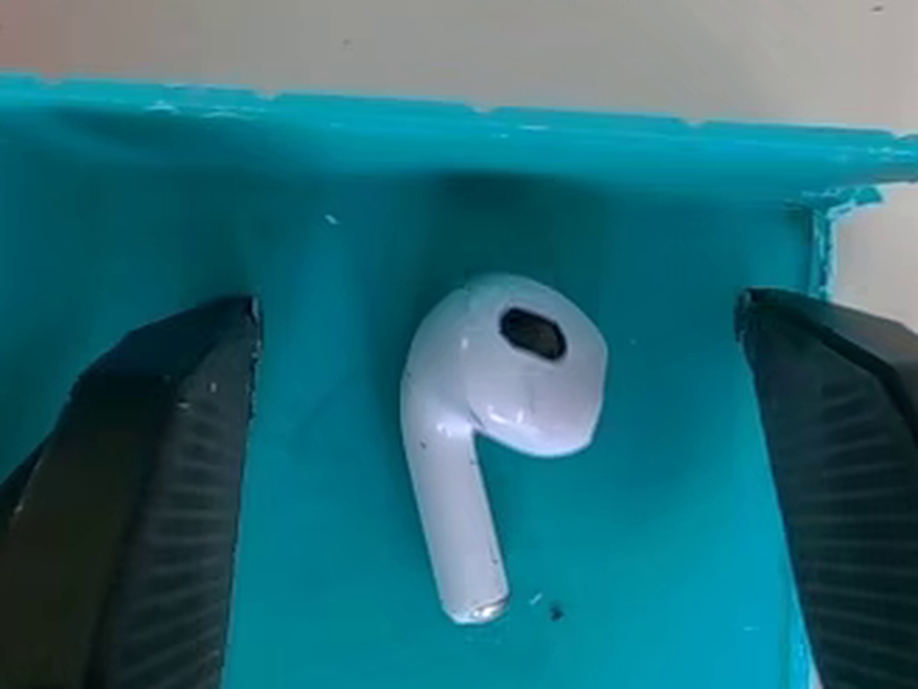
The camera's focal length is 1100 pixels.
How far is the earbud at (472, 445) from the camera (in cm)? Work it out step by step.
Actual size ≈ 2.5 cm
Endpoints: (426, 538), (553, 288)
Size in the image = √((553 - 426)² + (538 - 288)²) = 280 px
Depth = focal length · actual size / size in the image = 1100 · 2.5 / 280 = 9.8 cm
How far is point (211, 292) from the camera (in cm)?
10.7
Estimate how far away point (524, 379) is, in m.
0.096
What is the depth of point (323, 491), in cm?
10.6
